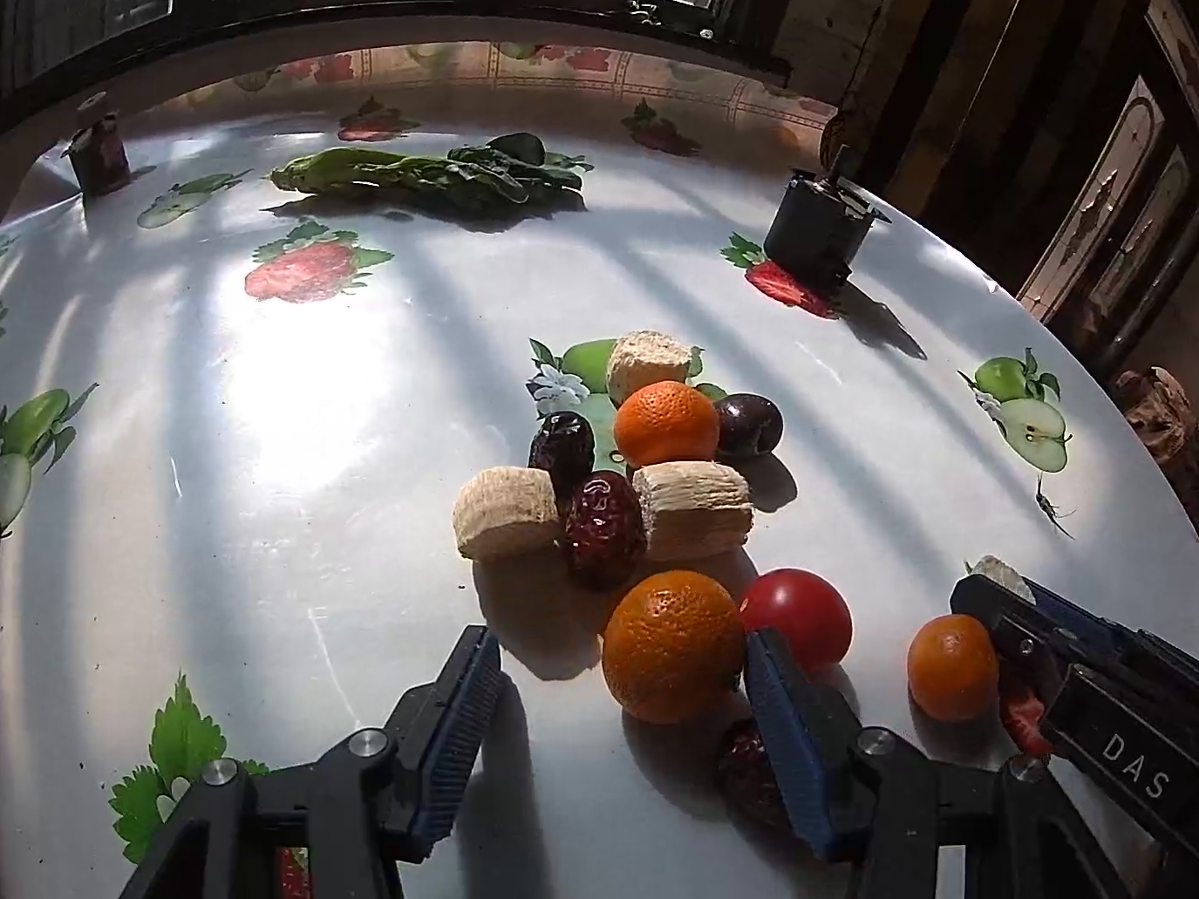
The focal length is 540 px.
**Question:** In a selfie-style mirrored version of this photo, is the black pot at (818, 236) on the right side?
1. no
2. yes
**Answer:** 1.

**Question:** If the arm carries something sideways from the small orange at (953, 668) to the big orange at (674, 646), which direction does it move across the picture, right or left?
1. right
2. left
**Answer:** 2.

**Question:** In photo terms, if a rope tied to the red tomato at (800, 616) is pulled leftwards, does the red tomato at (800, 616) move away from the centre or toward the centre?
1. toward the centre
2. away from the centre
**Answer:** 1.

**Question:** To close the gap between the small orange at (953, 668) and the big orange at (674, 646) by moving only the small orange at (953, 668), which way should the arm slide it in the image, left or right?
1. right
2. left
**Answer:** 2.

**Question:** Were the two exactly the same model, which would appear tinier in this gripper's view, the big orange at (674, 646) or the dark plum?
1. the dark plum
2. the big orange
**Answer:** 1.

